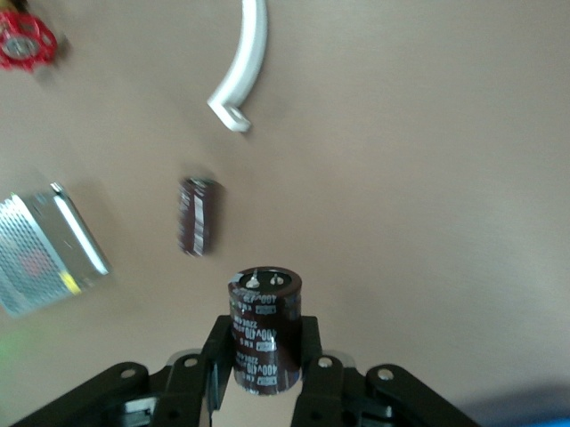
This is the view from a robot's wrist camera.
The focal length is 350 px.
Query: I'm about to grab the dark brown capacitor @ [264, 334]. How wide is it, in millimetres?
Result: 28
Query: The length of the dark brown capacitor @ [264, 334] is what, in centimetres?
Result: 5.1
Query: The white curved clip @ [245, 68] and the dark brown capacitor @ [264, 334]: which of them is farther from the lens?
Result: white curved clip
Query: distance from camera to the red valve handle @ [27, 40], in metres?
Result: 0.267
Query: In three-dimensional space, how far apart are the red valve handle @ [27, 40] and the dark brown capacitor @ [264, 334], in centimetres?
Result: 29.9
